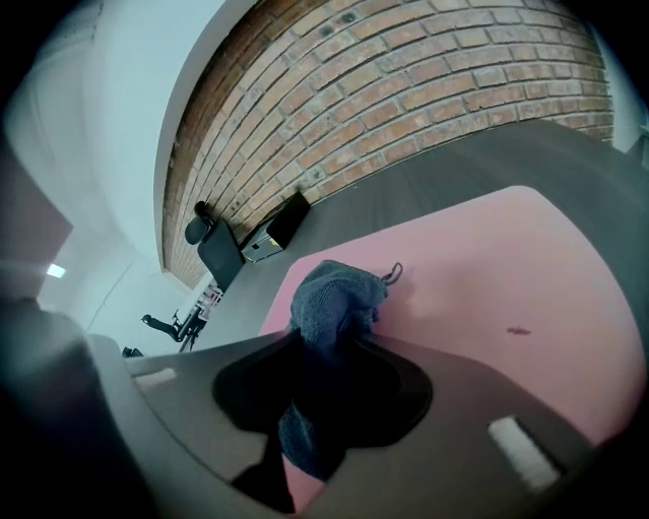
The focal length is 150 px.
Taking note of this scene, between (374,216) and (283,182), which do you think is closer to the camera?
(374,216)

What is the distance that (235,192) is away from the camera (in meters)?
0.64

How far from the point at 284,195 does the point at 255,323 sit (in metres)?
0.50

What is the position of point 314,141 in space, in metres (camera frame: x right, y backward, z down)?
(-0.033, -0.414, -0.374)

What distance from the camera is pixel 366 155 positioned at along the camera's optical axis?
0.41 meters

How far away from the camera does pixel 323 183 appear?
51.5 cm

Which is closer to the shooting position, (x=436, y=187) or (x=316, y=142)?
(x=436, y=187)

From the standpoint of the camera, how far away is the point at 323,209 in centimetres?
48.0

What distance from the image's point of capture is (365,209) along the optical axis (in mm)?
318

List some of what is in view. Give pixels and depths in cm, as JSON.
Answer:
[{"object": "cloth", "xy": [330, 305], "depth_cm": 10.0}]

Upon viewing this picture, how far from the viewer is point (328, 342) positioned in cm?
9.5

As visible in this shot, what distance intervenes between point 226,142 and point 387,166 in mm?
615

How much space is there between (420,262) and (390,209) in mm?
141

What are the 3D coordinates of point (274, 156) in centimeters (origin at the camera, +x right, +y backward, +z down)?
(-18.1, -47.7, -37.0)

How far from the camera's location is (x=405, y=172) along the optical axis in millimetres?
324

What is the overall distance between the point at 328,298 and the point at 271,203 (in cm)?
64.9

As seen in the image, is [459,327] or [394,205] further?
[394,205]

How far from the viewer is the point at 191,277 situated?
208.1cm
